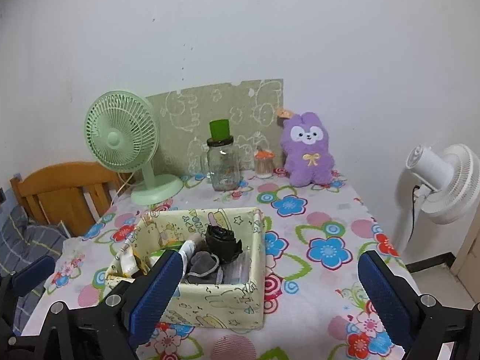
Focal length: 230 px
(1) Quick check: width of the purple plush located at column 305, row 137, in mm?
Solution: around 120 mm
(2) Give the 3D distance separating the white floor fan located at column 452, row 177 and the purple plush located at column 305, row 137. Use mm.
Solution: around 501 mm
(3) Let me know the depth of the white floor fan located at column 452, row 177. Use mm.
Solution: around 552 mm
